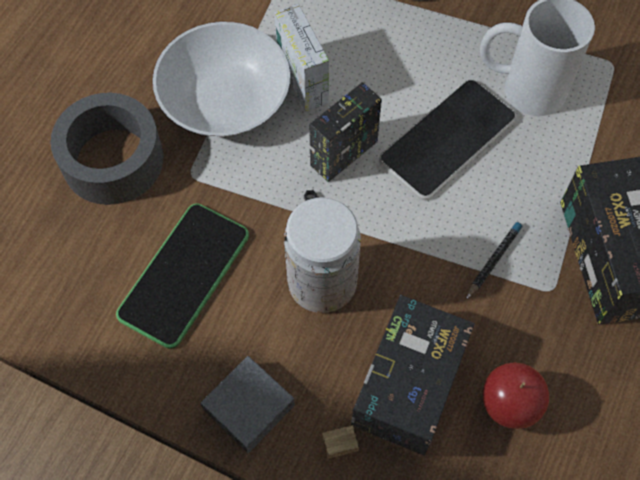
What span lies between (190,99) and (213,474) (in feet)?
2.82

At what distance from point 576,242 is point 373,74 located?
11.46 inches

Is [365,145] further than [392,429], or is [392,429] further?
[365,145]

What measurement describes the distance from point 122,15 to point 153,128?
198 millimetres

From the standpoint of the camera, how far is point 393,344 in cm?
83.8

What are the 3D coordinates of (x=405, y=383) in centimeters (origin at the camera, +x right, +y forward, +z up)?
(7.6, 82.2, -12.7)

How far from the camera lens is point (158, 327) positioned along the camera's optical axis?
35.36 inches

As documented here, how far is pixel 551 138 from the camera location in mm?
998

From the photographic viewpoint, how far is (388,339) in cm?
84.0

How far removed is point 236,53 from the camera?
103.0 centimetres

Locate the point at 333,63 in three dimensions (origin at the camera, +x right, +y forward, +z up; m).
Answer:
(0.015, 1.041, 0.198)

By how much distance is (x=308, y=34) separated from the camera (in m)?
0.96

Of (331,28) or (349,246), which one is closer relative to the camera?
(349,246)

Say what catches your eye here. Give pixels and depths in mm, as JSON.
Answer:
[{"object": "box", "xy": [412, 375], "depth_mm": 825}, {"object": "pen", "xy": [495, 257], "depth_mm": 928}]

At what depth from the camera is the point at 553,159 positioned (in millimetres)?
987

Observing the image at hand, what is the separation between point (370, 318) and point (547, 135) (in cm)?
28.7

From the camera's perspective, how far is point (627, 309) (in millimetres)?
877

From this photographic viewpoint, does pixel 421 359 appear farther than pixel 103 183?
No
